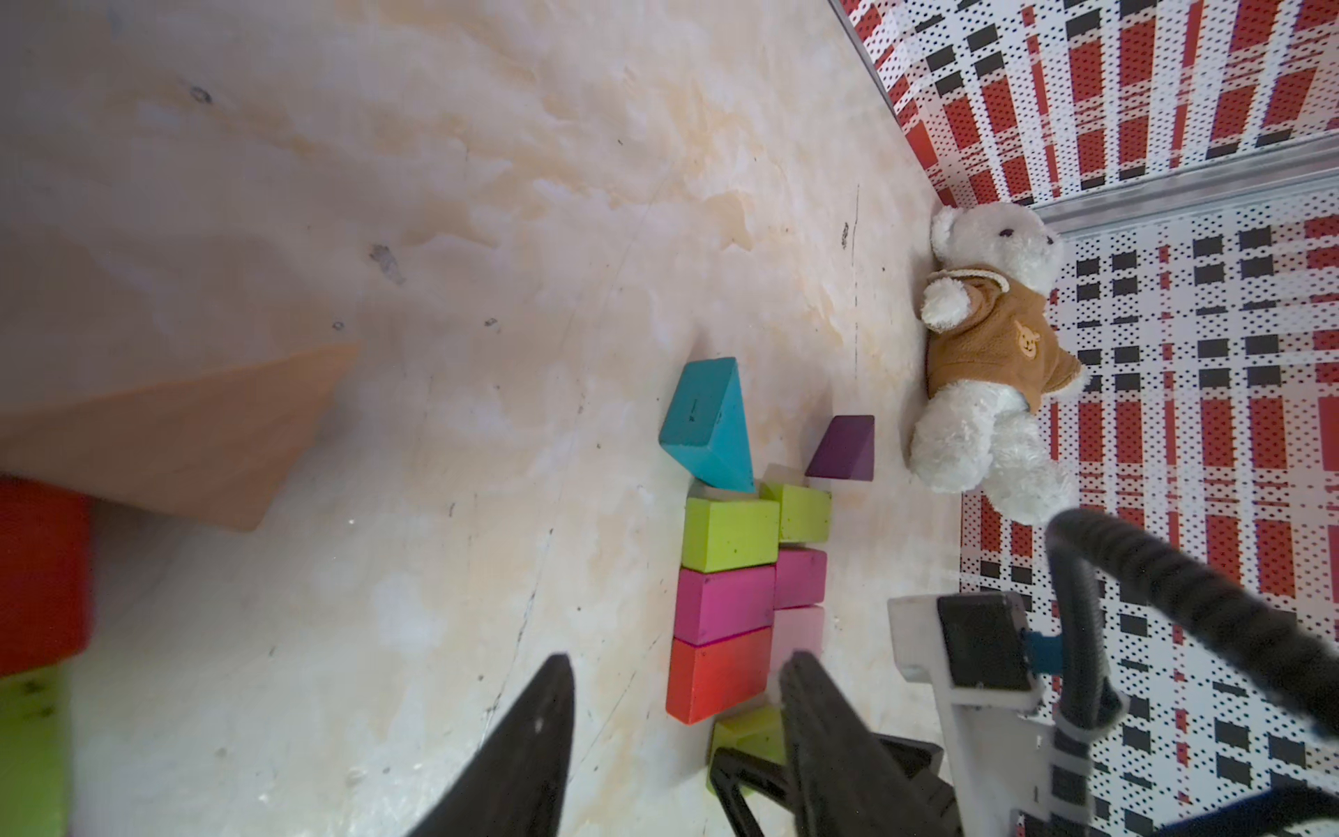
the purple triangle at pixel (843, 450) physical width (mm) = 35
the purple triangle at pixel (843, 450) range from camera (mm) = 304
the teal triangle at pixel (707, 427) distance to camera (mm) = 192
